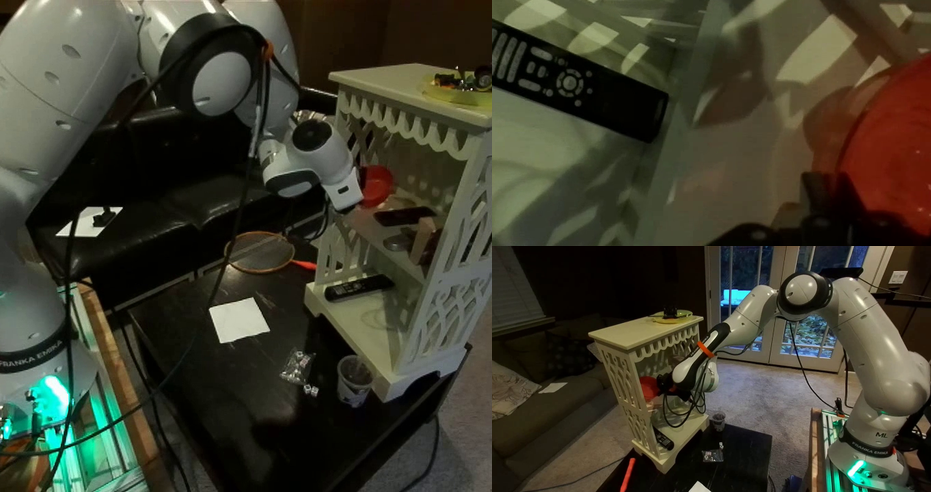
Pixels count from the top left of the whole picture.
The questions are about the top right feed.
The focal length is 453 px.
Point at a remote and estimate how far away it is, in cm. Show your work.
Position in the image: (551, 72)
Edges: (536, 102), (557, 48)
Size in pixels = sqrt((557 - 536)**2 + (102 - 48)**2) = 58 px
Physical size ~ 5.2 cm
Distance = focal length * physical size / size in pixels = 453 * 5.2 / 58 = 40.6 cm
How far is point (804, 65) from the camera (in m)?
0.212
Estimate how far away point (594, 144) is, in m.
0.488
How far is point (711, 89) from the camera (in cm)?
17.2
